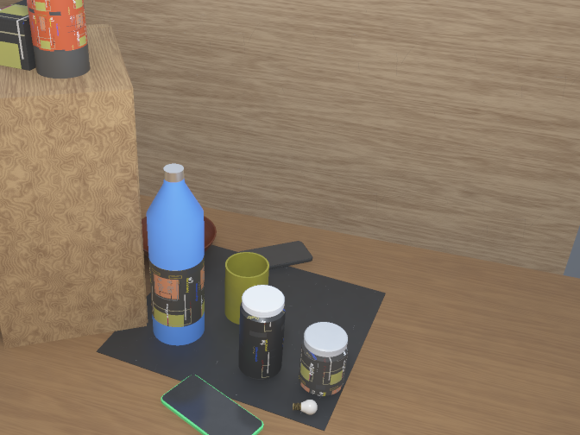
Prompt: For this image, determine the depth of the jar near (261, 331).
Response: I'd say 1052 mm.

Prompt: Could you estimate how far the mug near (240, 284) is from the camera?
Response: The camera is 1175 mm from the mug near (240, 284).

Prompt: How far is the mug near (240, 284) located from the bottle near (176, 261)?
Response: It's about 142 mm.

